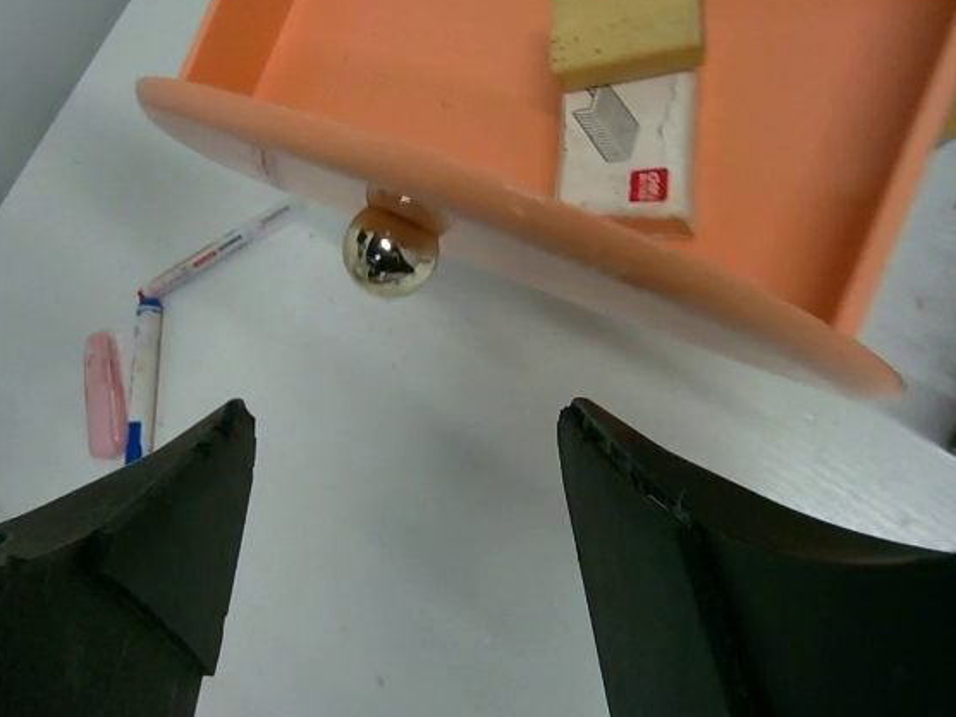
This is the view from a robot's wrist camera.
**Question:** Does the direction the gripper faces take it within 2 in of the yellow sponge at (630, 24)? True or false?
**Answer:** False

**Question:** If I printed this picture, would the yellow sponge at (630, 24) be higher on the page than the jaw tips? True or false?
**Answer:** True

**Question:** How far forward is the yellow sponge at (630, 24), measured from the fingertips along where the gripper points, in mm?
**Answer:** Around 62 mm

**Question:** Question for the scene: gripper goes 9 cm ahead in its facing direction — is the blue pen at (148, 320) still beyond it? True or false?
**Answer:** True

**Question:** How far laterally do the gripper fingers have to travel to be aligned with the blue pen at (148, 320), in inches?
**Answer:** Left 6.7 in

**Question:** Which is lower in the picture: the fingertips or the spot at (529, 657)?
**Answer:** The spot at (529, 657)

